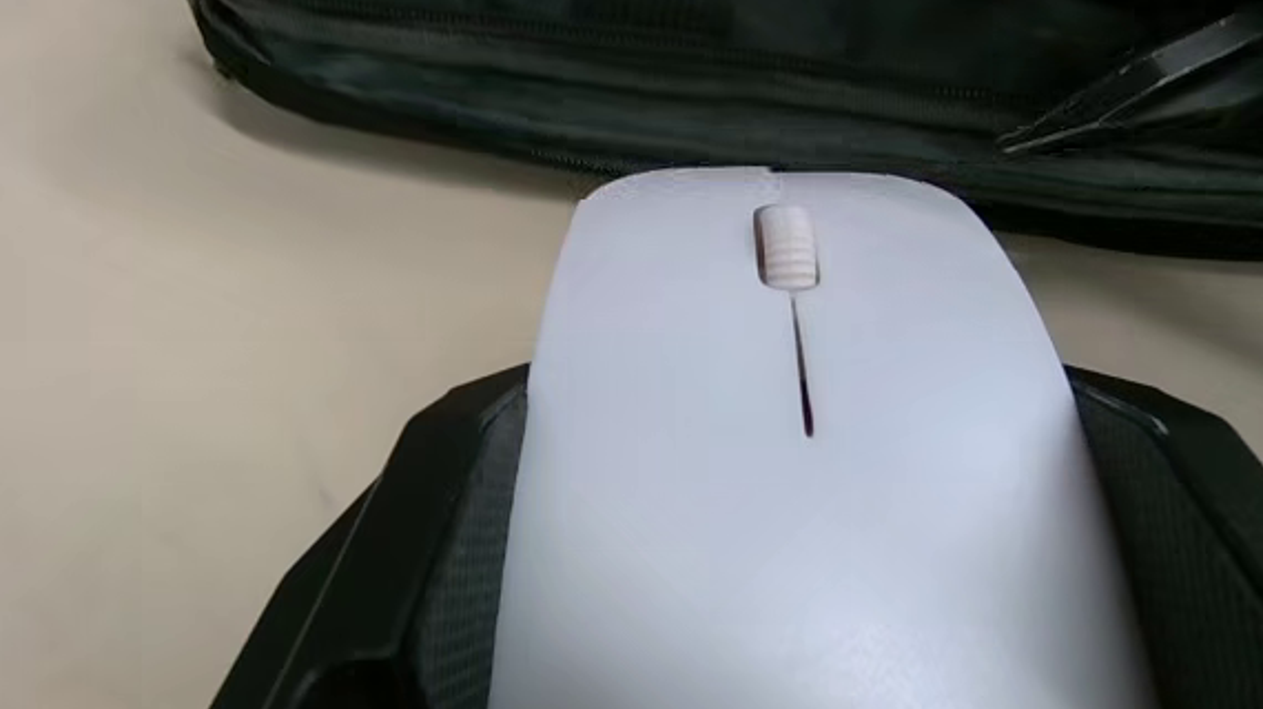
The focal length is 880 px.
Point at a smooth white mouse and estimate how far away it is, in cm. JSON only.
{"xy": [781, 625], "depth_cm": 6.7}
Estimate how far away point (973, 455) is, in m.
0.078
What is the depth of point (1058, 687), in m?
0.066
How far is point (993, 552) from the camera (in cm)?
7.2
